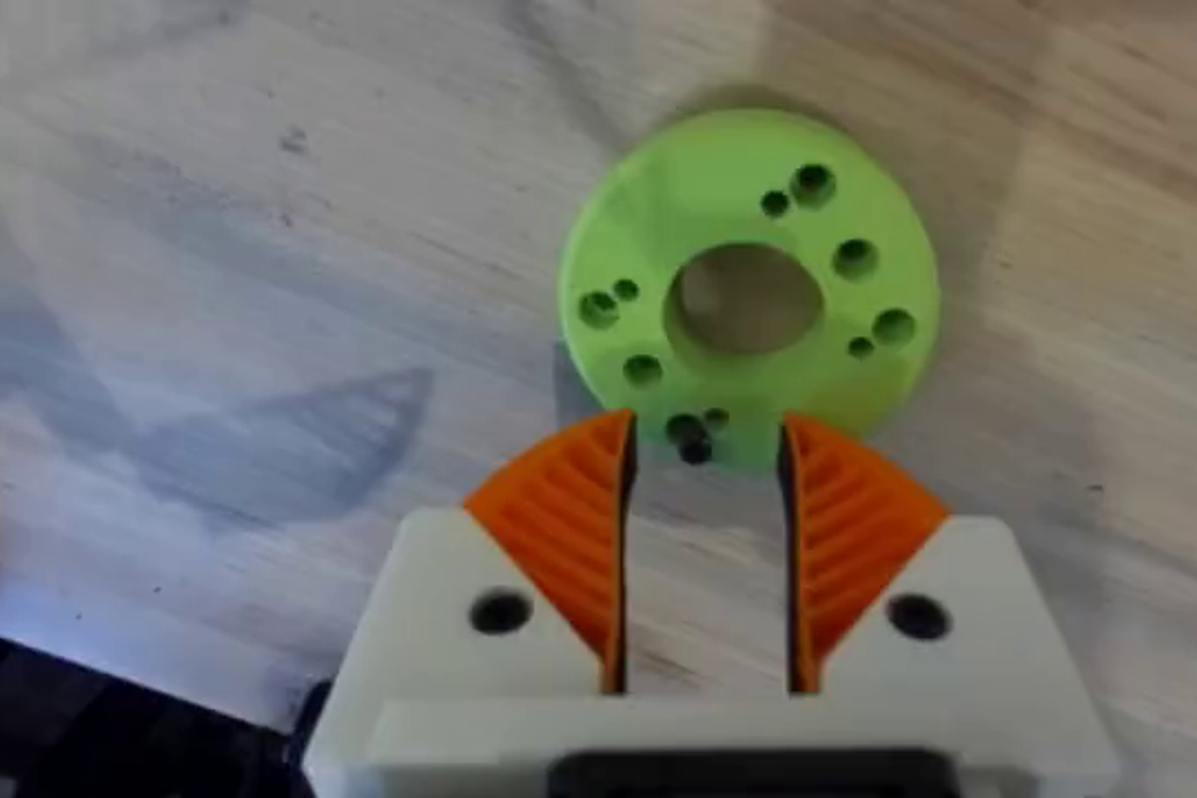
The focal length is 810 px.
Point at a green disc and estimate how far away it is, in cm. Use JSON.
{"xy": [752, 178], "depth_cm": 17.3}
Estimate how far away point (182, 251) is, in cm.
21.9
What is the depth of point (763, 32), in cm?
17.6
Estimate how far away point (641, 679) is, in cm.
28.4
